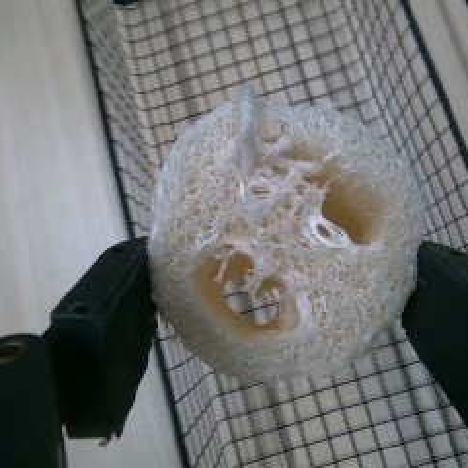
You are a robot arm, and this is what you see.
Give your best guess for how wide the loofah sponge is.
0.049 m
